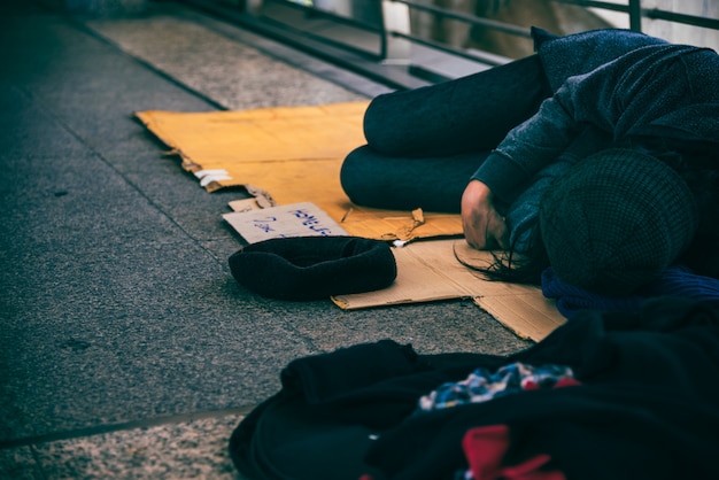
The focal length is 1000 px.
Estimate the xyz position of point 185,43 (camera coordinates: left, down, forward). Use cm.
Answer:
(111, -125, 637)

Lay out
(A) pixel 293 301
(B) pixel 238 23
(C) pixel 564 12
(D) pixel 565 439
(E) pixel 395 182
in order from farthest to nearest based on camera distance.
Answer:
1. (B) pixel 238 23
2. (C) pixel 564 12
3. (E) pixel 395 182
4. (A) pixel 293 301
5. (D) pixel 565 439

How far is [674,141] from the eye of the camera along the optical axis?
6.78 feet

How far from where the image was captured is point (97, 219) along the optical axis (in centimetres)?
291

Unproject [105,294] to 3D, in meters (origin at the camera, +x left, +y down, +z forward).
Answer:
(0.60, 0.13, 2.34)

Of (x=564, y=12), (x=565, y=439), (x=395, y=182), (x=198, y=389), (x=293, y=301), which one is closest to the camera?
(x=565, y=439)

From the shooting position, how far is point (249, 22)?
706cm

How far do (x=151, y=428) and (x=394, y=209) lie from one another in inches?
54.1

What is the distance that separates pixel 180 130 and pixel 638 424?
2.93 metres

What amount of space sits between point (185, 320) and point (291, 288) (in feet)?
0.81

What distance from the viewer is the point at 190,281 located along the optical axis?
2.43 meters

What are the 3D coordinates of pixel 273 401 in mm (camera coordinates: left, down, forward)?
(143, 270, 1673)

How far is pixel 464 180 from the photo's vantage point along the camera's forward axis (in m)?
2.84

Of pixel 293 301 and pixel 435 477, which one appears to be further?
pixel 293 301

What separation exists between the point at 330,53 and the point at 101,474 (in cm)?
458

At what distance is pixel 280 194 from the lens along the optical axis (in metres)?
3.13

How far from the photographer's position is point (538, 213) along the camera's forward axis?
7.68ft

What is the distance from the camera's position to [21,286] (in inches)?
93.8

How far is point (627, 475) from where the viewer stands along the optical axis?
4.12ft

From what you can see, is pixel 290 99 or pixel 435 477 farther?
pixel 290 99

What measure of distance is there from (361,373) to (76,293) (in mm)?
947

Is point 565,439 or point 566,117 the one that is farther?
point 566,117

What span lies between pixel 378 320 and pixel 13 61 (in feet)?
12.9
